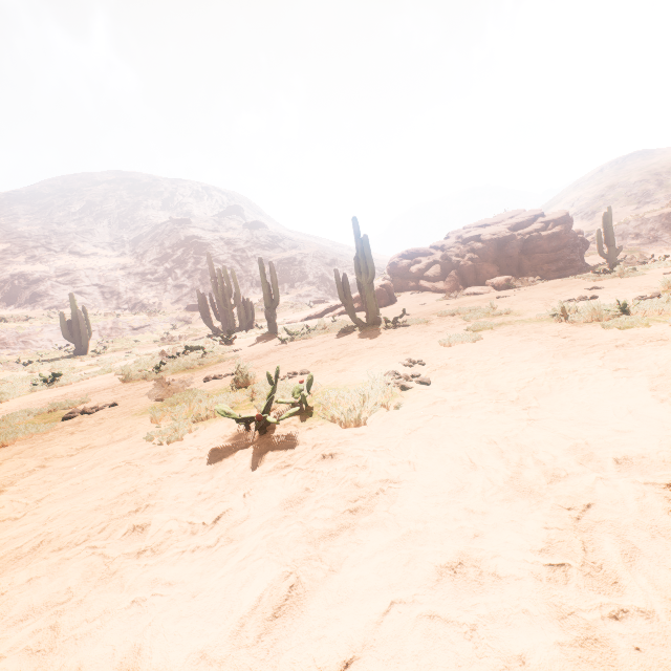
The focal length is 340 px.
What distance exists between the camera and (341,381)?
5.16 meters

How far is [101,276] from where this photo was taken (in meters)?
52.5

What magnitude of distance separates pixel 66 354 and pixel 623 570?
2984cm

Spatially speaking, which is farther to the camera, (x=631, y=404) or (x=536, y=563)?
(x=631, y=404)

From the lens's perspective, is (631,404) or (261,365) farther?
(261,365)

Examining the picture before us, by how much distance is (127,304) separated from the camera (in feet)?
155

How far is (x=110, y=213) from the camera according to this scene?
74062 mm

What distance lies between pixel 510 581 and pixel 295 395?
9.94 feet

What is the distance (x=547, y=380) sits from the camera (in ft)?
11.9

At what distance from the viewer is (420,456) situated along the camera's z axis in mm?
2518

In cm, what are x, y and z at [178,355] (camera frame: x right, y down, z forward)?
(-581, 76, 1244)

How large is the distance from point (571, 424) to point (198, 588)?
2777 mm

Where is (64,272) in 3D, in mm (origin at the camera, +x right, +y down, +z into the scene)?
(-42940, -10050, 53156)

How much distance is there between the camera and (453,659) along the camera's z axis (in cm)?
117

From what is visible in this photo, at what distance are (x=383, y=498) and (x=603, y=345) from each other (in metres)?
4.29

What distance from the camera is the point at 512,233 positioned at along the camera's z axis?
19.4 meters

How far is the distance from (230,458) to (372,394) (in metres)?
1.62

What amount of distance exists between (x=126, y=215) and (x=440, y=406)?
89622mm

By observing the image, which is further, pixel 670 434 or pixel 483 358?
pixel 483 358

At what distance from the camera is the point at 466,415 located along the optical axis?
3098mm

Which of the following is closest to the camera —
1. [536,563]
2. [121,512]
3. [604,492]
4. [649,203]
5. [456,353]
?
[536,563]

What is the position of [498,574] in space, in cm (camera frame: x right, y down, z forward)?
(70, 103, 145)

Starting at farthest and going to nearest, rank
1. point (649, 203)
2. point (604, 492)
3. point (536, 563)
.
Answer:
point (649, 203) → point (604, 492) → point (536, 563)
